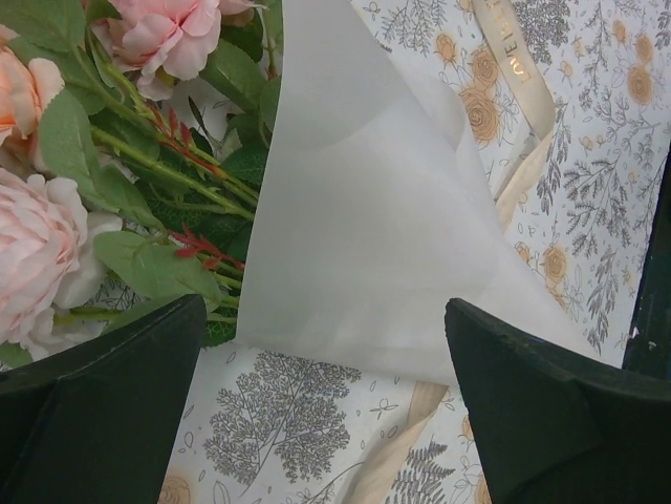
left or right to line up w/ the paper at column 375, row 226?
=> right
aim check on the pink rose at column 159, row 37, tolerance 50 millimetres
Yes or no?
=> no
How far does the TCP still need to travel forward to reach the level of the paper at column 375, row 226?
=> 39 millimetres
